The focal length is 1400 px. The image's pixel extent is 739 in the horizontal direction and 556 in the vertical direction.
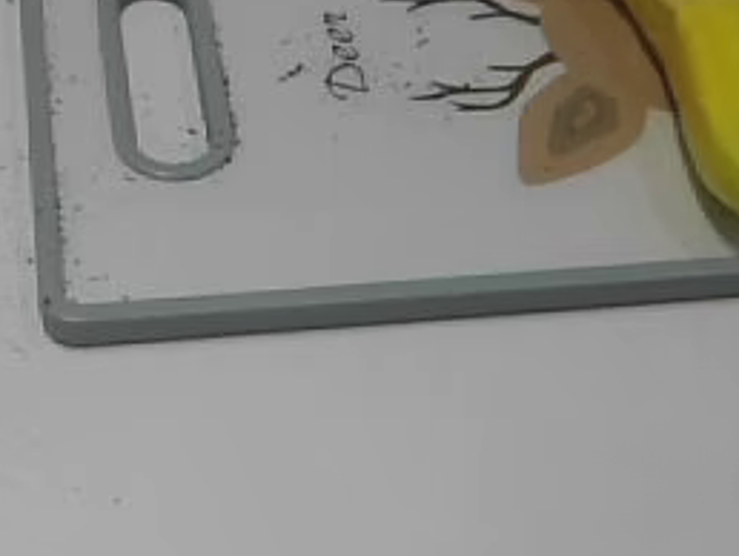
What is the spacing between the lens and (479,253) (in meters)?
0.442

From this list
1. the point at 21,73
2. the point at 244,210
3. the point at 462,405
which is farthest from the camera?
the point at 21,73

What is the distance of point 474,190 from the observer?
460 millimetres

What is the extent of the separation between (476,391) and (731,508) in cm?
7.6

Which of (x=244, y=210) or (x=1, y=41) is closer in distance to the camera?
(x=244, y=210)

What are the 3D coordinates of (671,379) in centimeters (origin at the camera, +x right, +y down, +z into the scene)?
(8.8, 3.0, 42.4)

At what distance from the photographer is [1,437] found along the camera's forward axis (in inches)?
15.31

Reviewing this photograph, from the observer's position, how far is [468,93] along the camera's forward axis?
1.607 ft

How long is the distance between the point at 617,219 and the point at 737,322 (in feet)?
0.159

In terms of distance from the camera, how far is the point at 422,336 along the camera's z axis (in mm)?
428

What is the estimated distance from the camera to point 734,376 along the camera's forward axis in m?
0.427

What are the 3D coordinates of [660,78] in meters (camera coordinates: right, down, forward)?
(0.099, -0.068, 0.499)

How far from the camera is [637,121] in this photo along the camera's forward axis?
1.590 ft

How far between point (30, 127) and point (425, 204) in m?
0.134

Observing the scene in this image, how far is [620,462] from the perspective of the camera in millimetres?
403

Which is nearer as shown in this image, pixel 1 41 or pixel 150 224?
pixel 150 224

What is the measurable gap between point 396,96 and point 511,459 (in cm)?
14.6

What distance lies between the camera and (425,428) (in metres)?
0.405

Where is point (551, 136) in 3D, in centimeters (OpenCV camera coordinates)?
(6.0, -4.7, 47.8)

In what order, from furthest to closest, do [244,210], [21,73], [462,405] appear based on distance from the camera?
[21,73] → [244,210] → [462,405]

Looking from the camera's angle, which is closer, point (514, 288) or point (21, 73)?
point (514, 288)

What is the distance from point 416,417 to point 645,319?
8.1cm

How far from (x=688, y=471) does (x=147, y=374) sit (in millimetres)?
156
